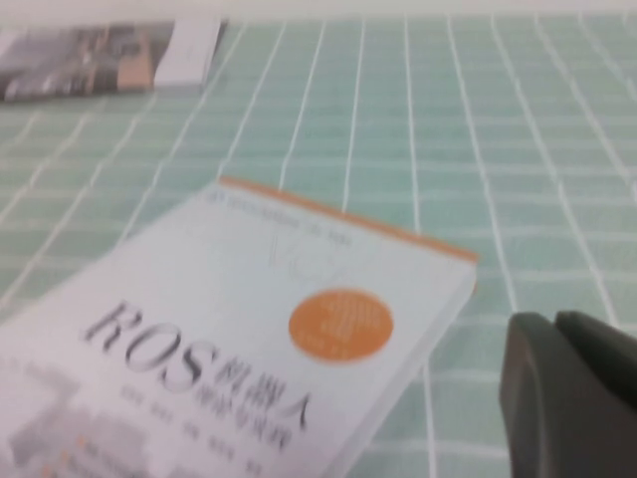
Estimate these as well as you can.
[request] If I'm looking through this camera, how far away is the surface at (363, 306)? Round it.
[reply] 0.30 meters.
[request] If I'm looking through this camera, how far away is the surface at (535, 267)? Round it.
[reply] 0.34 meters.
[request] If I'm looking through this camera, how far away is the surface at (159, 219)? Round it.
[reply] 0.37 meters.
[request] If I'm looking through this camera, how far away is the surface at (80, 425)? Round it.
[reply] 0.25 meters.
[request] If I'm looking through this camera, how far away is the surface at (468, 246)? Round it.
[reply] 0.35 meters.
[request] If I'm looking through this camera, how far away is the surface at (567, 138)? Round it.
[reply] 0.45 meters.
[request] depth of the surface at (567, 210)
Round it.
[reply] 0.38 meters.
